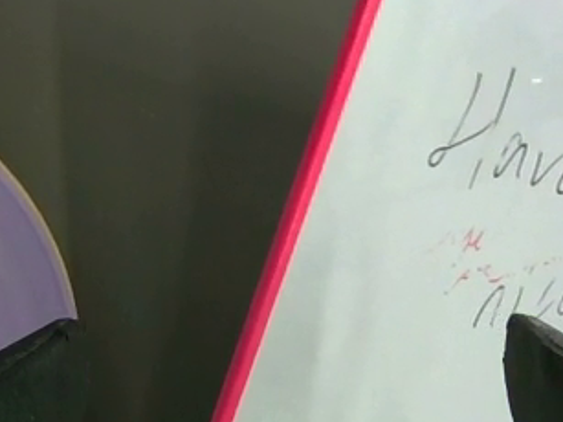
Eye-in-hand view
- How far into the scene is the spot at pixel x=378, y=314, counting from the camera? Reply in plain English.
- That's 0.269 m.
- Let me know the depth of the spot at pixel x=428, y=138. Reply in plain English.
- Roughly 0.249 m.
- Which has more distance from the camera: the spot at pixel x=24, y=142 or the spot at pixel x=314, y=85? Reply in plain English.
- The spot at pixel x=314, y=85 is further away.
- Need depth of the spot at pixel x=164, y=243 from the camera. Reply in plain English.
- Looks like 0.356 m.
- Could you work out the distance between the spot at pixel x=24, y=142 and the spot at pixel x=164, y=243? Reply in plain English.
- It's about 0.081 m.
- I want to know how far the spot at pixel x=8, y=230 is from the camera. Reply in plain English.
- The depth is 0.277 m.
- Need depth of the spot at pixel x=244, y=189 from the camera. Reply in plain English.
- Around 0.405 m.
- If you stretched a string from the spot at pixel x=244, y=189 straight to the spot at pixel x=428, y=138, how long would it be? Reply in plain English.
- Estimated: 0.172 m.
